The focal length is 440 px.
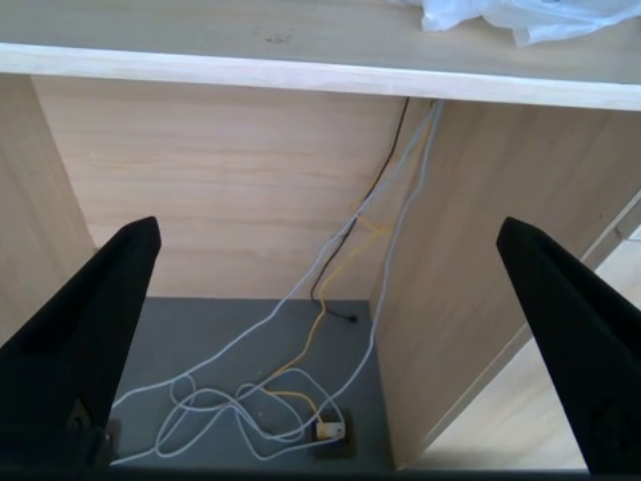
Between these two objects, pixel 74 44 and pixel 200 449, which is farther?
pixel 200 449

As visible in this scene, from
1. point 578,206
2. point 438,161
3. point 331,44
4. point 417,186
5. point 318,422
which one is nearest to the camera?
point 331,44

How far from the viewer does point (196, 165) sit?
2.994ft

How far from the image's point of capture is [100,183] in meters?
0.93

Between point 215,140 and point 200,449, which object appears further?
point 200,449

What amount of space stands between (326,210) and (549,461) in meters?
0.70

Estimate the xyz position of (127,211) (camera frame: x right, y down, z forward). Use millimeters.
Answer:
(-435, -63, 990)

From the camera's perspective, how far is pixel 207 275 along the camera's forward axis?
3.826 ft

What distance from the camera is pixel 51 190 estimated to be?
84.1cm

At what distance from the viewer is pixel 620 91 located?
0.977ft

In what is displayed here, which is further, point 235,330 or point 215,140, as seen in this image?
point 235,330

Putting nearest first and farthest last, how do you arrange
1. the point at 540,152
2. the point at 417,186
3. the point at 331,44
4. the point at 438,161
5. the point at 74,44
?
the point at 74,44 → the point at 331,44 → the point at 540,152 → the point at 438,161 → the point at 417,186

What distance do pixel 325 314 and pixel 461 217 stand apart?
0.59m

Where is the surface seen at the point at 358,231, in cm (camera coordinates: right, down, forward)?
(9.0, -1.8, 107.2)

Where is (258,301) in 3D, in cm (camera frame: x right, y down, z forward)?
(-17.4, 17.2, 124.0)

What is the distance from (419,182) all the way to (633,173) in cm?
50.7

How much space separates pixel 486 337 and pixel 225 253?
670 millimetres

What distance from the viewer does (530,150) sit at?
0.57 m

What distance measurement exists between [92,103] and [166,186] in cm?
21.6

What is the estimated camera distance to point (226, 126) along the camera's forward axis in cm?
85.2

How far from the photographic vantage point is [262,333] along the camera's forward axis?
1.18 meters

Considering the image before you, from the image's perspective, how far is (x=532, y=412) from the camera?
728 millimetres

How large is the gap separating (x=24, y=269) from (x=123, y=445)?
1.606ft
